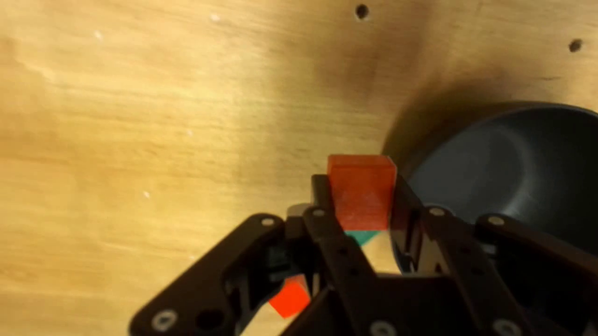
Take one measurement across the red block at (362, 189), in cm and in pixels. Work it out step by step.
True size ≈ 3.5 cm
Opposite edges: (362, 155), (362, 230)
Size in the image = 230 - 155 = 75 px
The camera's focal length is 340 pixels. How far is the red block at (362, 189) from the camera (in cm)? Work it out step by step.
Distance from the camera = focal length · true size / size in the image = 340 · 3.5 / 75 = 15.9 cm
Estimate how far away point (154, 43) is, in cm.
24.8
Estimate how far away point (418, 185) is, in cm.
29.9
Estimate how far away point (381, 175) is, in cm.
15.3
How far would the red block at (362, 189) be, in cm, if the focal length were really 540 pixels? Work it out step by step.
Distance from the camera = focal length · true size / size in the image = 540 · 3.5 / 75 = 25.2 cm
